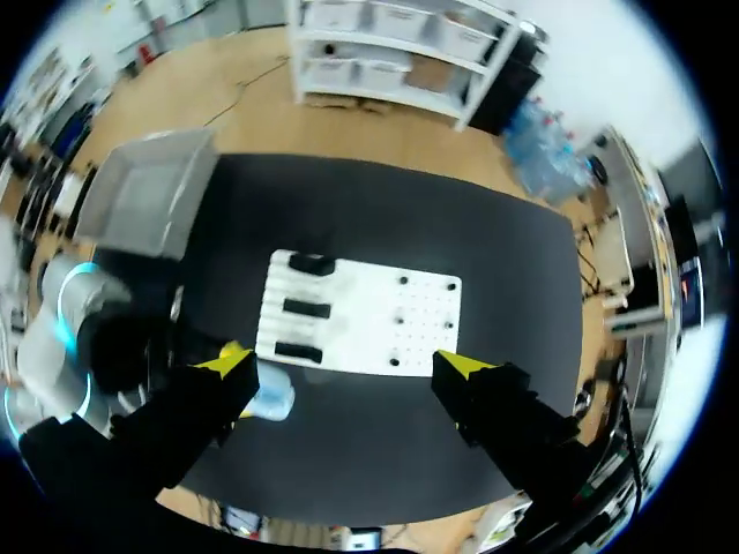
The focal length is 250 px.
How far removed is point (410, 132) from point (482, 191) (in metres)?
1.214

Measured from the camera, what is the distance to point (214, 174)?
38.8 centimetres

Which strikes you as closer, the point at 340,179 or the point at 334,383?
the point at 334,383

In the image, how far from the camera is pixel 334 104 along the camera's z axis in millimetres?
1365

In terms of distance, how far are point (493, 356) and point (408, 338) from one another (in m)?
0.165

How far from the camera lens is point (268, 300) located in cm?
33.5

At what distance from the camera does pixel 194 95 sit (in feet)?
4.591

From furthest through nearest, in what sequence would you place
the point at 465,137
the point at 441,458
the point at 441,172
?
the point at 465,137 → the point at 441,172 → the point at 441,458

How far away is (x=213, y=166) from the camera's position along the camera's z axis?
0.386 m

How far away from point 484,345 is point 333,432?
277 mm

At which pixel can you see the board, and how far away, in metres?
(381, 324), 0.341 metres

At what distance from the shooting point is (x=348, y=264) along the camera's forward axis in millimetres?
358

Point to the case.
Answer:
(274, 396)

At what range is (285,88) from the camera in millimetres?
1439

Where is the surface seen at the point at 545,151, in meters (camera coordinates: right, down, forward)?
(1.197, -0.738, 1.043)

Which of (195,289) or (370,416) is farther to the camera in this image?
(195,289)

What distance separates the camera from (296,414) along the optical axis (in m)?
0.306

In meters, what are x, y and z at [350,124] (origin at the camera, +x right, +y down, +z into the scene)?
(-0.026, -0.930, 1.368)

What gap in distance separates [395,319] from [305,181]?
269mm
